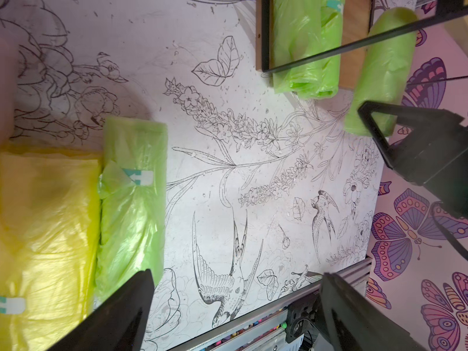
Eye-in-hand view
If a curtain were drawn across the photo starting from the left edge, would the green roll located at 385,72 be hidden before the centre is?
no
Which would be the incorrect pick if the instruction was 'take the one on the right in this view', the yellow roll located at 46,198 or the green roll located at 385,72?
the yellow roll
Suppose scene points in front of the lens get negative z values. Which object's z is the minimum of the two, the green roll located at 385,72 or the yellow roll located at 46,198?
the green roll
If a point cloud filter discards everything nearer than a cutoff distance, which of the green roll located at 385,72 or the yellow roll located at 46,198 could survive while the other is cut?
the green roll
To move the yellow roll located at 46,198 toward the middle of the image, do I slide it right or left?
right
If the photo is trimmed a little at a time from the bottom, which of the yellow roll located at 46,198 or the green roll located at 385,72 gets cut off first?
the yellow roll
